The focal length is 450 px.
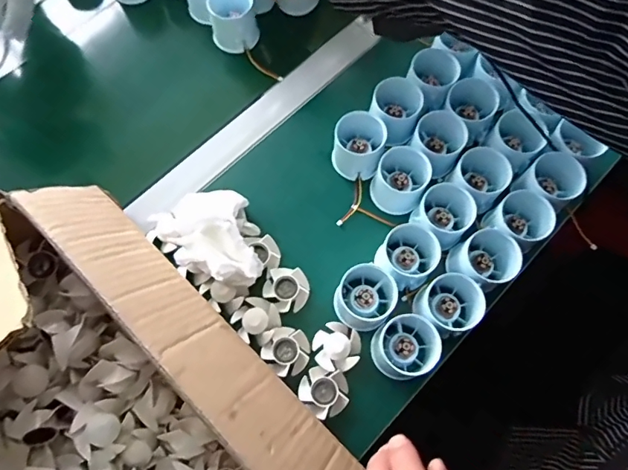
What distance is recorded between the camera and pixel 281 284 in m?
0.440

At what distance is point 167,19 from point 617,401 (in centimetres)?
74.8

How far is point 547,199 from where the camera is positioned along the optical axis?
0.433 metres

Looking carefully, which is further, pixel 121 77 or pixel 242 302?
pixel 121 77

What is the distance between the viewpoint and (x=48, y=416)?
13.86 inches

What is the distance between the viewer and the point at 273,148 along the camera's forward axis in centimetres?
54.0

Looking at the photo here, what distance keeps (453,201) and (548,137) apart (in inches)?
4.39

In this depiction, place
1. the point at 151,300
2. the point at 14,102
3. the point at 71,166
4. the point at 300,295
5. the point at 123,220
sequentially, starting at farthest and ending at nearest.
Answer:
the point at 71,166 → the point at 14,102 → the point at 300,295 → the point at 123,220 → the point at 151,300

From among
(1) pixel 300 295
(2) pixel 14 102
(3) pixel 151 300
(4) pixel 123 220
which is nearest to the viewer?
(3) pixel 151 300

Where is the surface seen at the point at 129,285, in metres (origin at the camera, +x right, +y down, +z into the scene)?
(-0.141, 0.039, 0.346)

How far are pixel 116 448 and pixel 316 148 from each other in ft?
1.172

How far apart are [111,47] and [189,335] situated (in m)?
0.588

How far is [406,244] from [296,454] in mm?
228

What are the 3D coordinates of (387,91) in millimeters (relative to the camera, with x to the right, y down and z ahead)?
(79, -155, 489)

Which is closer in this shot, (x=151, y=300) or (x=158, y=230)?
(x=151, y=300)

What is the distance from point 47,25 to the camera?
25.92 inches

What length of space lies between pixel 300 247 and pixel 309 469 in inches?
8.59

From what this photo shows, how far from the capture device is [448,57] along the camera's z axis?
490mm

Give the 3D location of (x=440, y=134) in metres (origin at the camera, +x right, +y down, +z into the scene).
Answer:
(0.137, -0.108, 0.489)

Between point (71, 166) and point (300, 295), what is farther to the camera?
point (71, 166)

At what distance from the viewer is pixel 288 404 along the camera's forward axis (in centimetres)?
35.4

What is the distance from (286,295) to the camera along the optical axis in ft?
1.426

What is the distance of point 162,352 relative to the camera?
31.8cm
